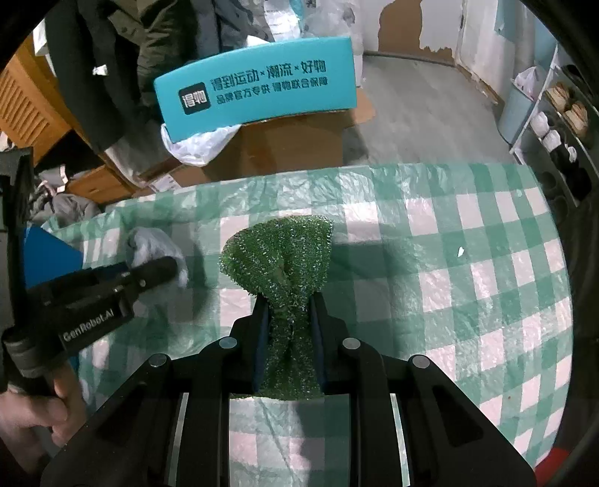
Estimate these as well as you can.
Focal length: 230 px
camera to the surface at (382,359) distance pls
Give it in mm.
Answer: 65 mm.
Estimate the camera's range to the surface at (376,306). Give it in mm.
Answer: 179 mm.
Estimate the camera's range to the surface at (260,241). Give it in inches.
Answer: 4.6 in.
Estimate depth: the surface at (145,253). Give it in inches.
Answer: 6.1 in.
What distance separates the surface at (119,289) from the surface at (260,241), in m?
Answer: 0.085 m.
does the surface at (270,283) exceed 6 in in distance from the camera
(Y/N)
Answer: N.
